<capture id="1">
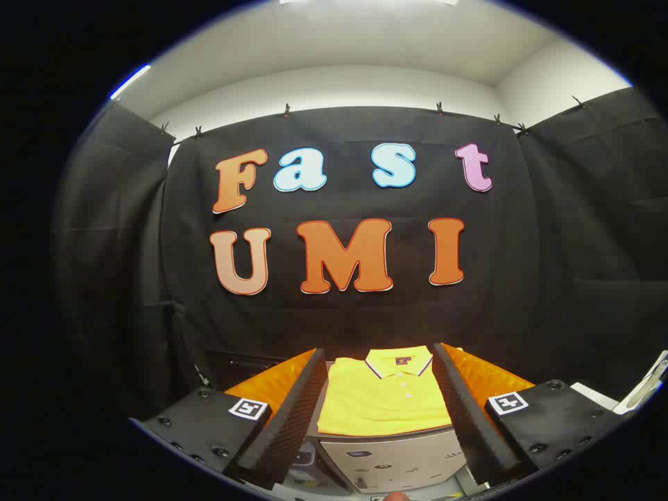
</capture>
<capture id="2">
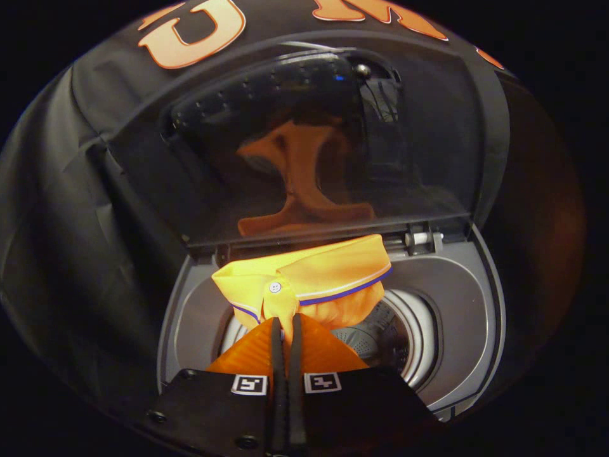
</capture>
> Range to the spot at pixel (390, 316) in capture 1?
878 mm
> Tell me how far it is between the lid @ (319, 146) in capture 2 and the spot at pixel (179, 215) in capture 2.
179 mm
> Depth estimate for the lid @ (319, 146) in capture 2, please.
149 mm
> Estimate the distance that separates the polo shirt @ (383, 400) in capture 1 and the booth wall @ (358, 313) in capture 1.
543 mm
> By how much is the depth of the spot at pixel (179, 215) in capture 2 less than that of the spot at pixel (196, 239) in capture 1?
759 mm
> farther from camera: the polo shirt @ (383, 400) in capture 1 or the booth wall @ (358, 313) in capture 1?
the booth wall
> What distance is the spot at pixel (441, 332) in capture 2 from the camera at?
166 mm
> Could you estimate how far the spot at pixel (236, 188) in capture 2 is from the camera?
184 mm
